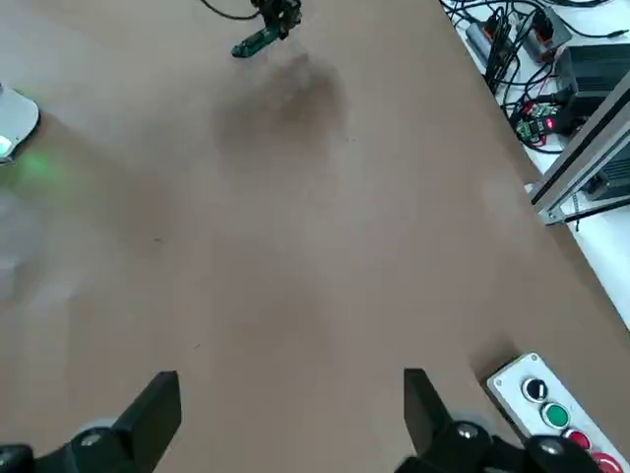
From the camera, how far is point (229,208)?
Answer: 70.6 centimeters
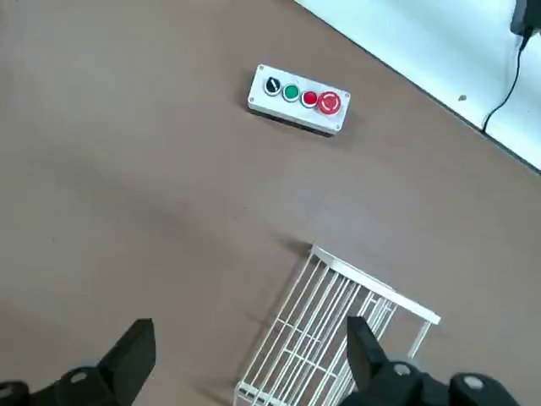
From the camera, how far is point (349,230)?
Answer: 63.5 centimeters
